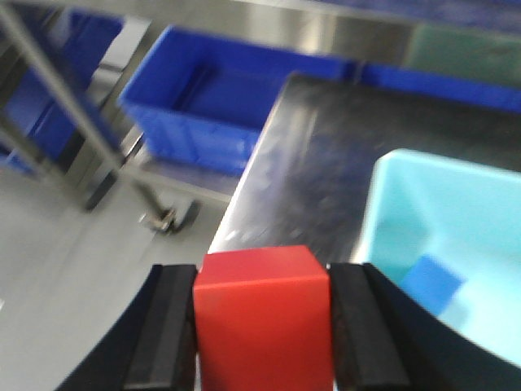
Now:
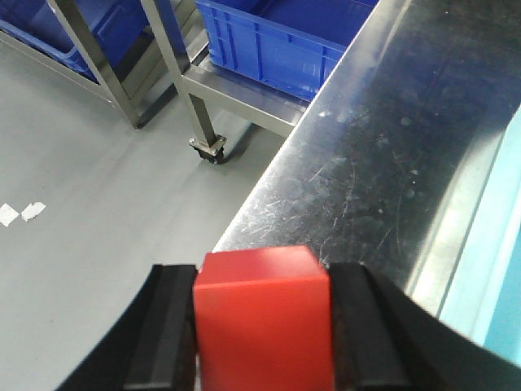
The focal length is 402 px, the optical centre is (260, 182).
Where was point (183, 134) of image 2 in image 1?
[132, 213]
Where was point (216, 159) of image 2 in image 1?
[168, 230]
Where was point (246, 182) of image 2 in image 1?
[201, 247]
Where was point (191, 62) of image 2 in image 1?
[129, 153]
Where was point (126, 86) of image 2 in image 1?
[70, 176]
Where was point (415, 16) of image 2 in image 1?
[298, 135]
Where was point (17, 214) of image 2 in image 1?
out of view
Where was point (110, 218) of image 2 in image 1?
[71, 309]
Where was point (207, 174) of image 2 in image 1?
[163, 246]
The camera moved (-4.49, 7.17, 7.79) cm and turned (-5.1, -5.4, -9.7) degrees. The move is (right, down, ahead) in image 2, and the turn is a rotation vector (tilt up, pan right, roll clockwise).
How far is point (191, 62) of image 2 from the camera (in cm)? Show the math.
Same point in image 1: (129, 153)
Lens distortion: small
Without the rotation = (129, 153) rotated by (5.1, 5.4, 9.7) degrees = (178, 100)
Shift in y = 100 - 62 = 38 px
Pixels from centre = 100 - 182 = -82 px
Depth = (focal length * move down - pixels from centre * move ahead) / shift = (402 * 7.17 - (-82) * 7.79) / 38 = (2882.34 - (-638.78)) / 38 = 3521.12 / 38 = 92.7 cm
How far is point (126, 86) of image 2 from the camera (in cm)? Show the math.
Same point in image 1: (70, 176)
Lens distortion: small
Without the rotation = (70, 176) rotated by (5.1, 5.4, 9.7) degrees = (119, 113)
Shift in y = 113 - 86 = 27 px
Pixels from centre = 113 - 182 = -69 px
Depth = (focal length * move down - pixels from centre * move ahead) / shift = (402 * 7.17 - (-69) * 7.79) / 27 = (2882.34 - (-537.51)) / 27 = 3419.85 / 27 = 126.7 cm
